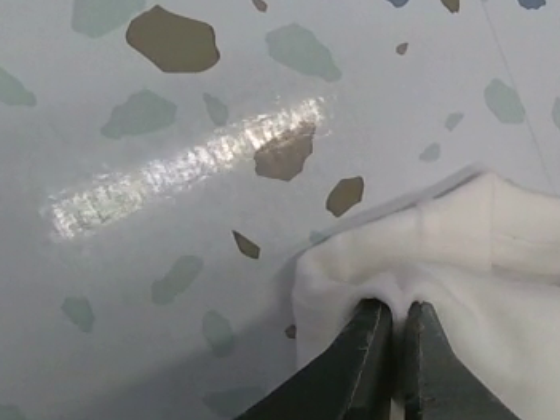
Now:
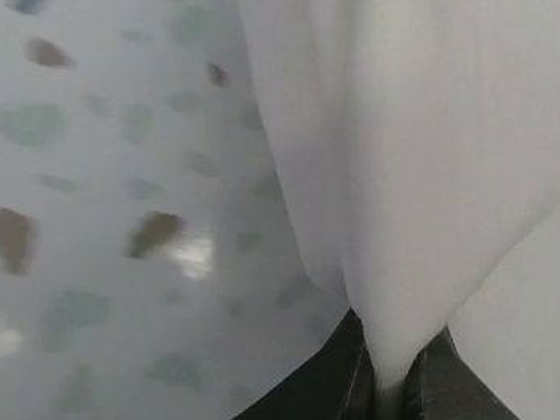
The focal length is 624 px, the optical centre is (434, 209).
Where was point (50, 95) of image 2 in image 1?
out of view
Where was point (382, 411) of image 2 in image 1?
on the gripper
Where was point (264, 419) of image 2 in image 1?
on the gripper
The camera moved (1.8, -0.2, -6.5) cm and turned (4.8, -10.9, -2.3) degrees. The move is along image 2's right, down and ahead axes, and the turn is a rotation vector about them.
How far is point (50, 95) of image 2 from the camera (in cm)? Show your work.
Match in image 1: out of view, so can't triangulate
Estimated depth ≈ 19.6 cm
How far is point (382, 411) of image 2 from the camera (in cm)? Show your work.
Match in image 1: it moves with the camera, so can't triangulate
Estimated depth ≈ 9.2 cm
